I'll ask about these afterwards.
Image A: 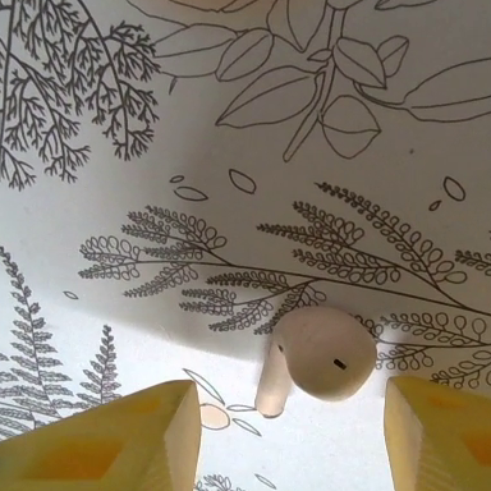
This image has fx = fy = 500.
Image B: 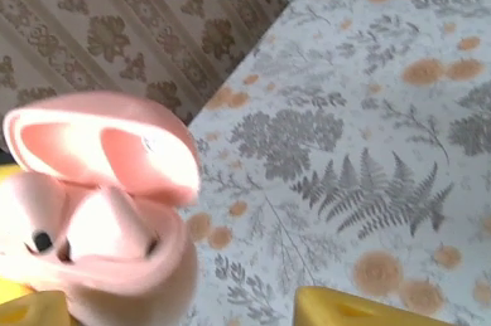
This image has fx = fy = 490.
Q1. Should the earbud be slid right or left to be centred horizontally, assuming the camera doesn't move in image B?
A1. right

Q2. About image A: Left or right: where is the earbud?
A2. right

